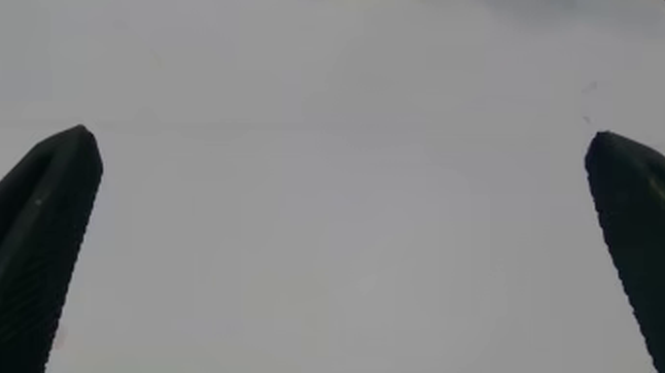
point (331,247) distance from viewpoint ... 29.1 cm
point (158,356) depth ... 24.2 cm
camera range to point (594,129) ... 37.5 cm
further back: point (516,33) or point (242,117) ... point (516,33)
